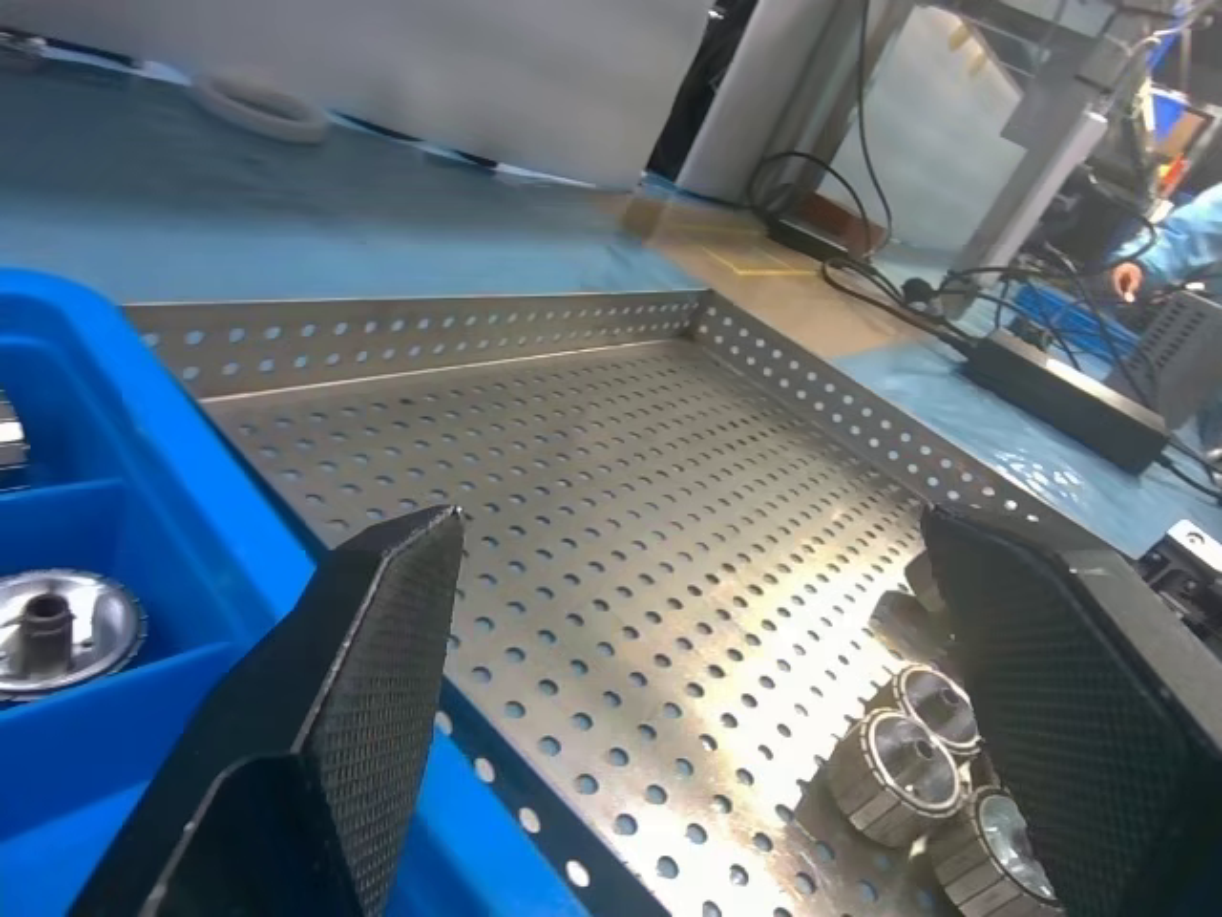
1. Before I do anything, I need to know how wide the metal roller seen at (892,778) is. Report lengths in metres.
0.038 metres
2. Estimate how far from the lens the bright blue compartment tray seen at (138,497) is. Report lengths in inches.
6.6 inches
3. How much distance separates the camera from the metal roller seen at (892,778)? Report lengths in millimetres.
223 millimetres
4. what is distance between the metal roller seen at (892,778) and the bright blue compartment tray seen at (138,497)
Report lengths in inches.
8.5 inches
